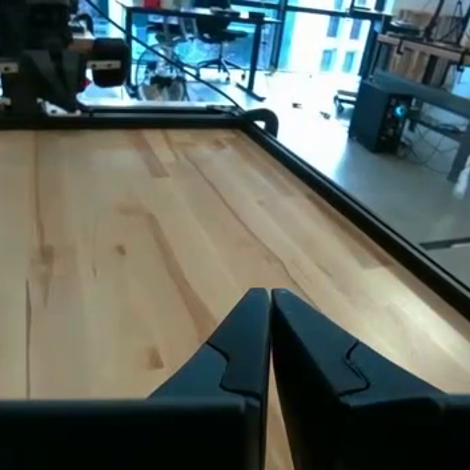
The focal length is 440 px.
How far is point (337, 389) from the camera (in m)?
0.06
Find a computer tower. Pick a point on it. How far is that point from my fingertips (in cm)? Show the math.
Where the fingertips would meet: pixel (278, 309), depth ≈ 10.9 cm
Computer tower: pixel (381, 107), depth ≈ 338.2 cm
Forward = object depth - fingertip depth = 338.2 - 10.9 = 327.3 cm
Right of the fingertips ≈ 112.7 cm
Down from the fingertips ≈ -102.2 cm
Straight-line distance = sqrt(forward^2 + right^2 + down^2) = sqrt(327.3^2 + 112.7^2 + (-102.2)^2) = 360.9 cm
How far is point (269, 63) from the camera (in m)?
4.92
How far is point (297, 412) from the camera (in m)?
0.08
